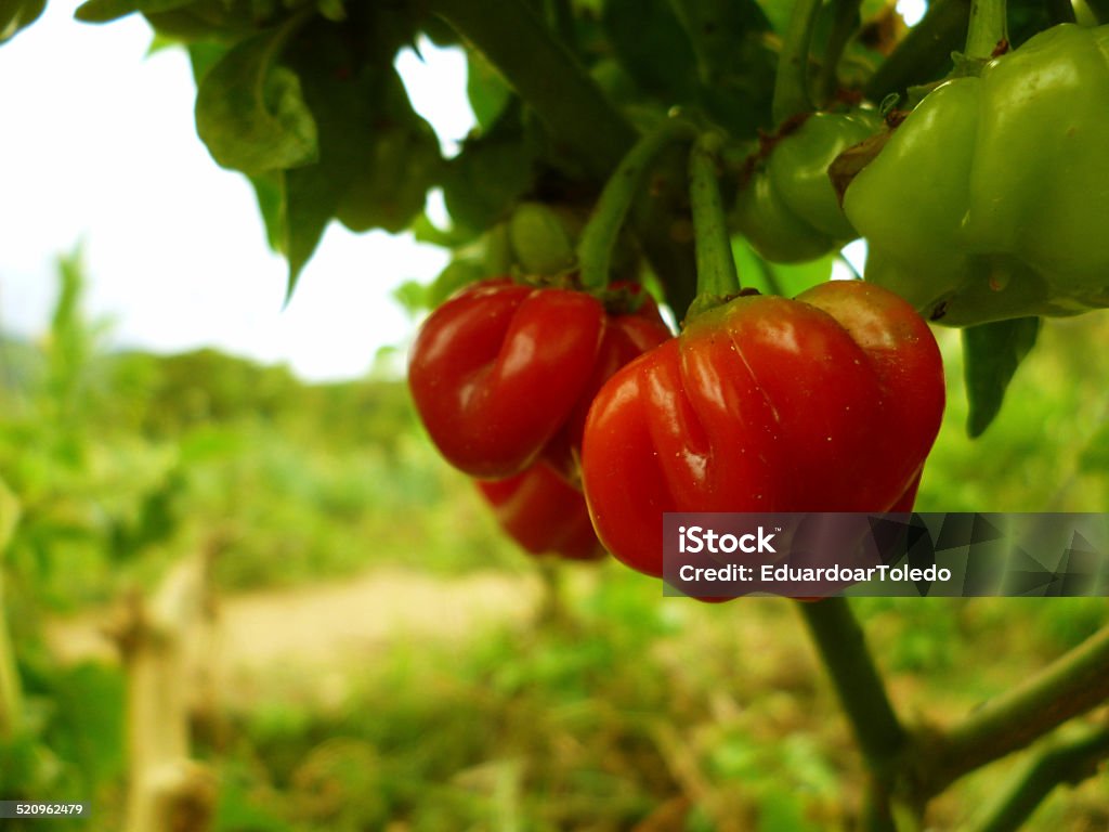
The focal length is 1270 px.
* **width across the branch at [858, 684] (metres):** 0.007
* **farther target (the branch at [858, 684], the ripe red pepper at [766, 415]):** branch
* **the ripe red pepper at [766, 415] real-world length (metres):** 0.048
